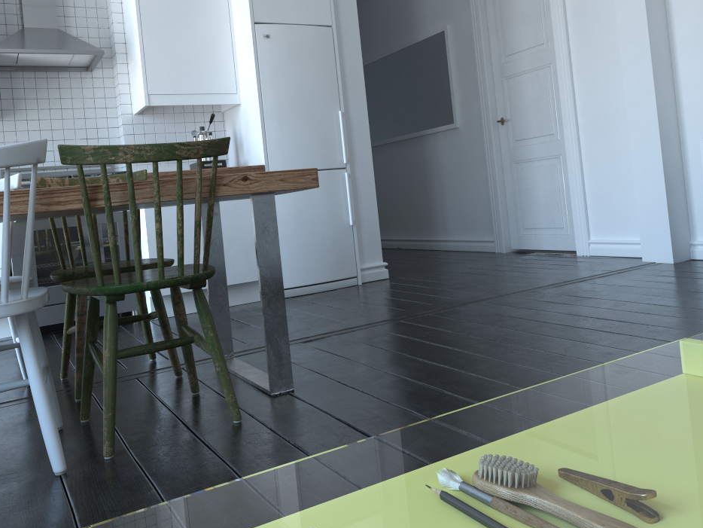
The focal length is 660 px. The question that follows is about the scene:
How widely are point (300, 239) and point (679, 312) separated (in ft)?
7.79

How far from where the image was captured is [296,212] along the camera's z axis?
14.3ft

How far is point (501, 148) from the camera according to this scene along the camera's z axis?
563 cm

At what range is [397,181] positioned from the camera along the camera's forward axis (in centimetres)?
705

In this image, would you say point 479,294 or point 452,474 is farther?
point 452,474

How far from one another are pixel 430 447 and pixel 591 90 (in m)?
4.73

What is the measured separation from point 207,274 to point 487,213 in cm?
426

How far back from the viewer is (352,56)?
4.63 meters

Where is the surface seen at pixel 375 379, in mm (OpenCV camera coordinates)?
(80, 382, 2281)

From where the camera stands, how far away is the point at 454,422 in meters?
7.56

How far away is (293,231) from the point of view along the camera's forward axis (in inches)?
172

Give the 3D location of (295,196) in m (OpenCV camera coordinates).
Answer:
(-0.37, -0.45, 4.36)

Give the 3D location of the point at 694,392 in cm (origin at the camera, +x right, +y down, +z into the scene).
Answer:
(376, 139, 742)

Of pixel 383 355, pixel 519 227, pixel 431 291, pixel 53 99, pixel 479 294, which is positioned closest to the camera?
pixel 383 355

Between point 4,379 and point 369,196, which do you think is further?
point 369,196

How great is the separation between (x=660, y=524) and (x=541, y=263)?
566cm

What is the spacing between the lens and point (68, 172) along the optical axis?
447 cm

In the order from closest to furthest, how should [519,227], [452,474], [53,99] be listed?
1. [53,99]
2. [519,227]
3. [452,474]

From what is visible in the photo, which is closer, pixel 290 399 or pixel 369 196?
pixel 290 399

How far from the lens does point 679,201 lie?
4.12 m

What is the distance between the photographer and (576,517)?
8940 millimetres

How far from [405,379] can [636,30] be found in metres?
3.04

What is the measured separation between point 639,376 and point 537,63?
3.46 meters
